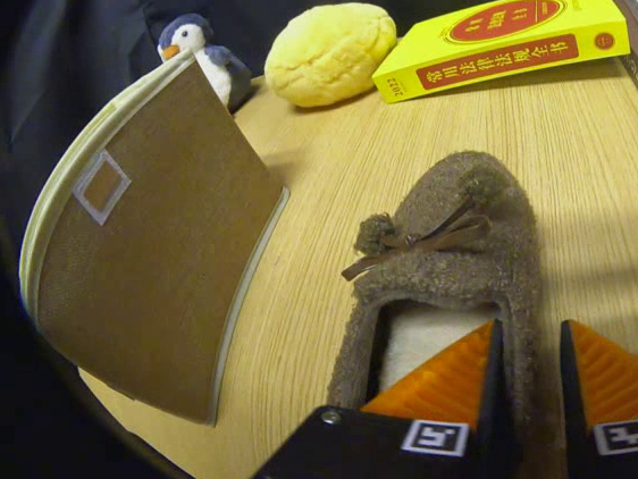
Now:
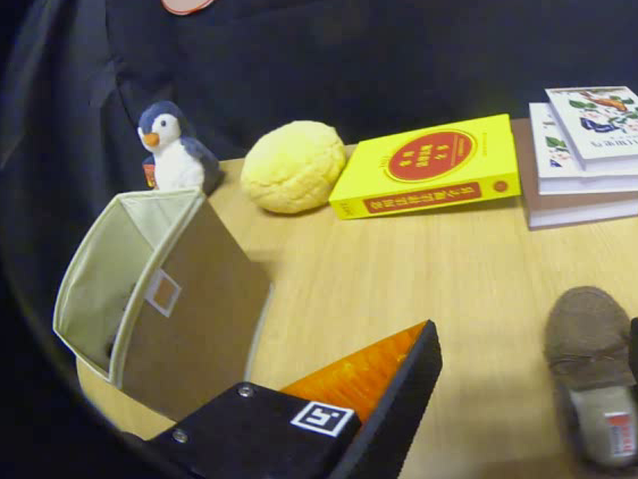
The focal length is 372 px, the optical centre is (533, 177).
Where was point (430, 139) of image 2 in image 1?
[503, 7]
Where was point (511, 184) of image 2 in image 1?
[618, 38]
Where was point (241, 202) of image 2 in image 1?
[269, 107]
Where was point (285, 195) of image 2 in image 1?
[316, 78]
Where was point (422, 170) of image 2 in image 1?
[496, 31]
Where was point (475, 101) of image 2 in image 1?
out of view
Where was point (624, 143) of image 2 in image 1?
out of view
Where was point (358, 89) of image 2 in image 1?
out of view
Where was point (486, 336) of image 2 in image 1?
[605, 240]
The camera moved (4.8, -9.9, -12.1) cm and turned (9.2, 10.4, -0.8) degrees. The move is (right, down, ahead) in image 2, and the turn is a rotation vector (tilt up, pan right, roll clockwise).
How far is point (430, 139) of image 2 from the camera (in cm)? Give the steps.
In image 1: (503, 7)
Lens distortion: too large to triangulate
Depth ≈ 55.0 cm
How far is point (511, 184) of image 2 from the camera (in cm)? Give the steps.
In image 1: (618, 38)
Lens distortion: too large to triangulate
Depth ≈ 46.6 cm
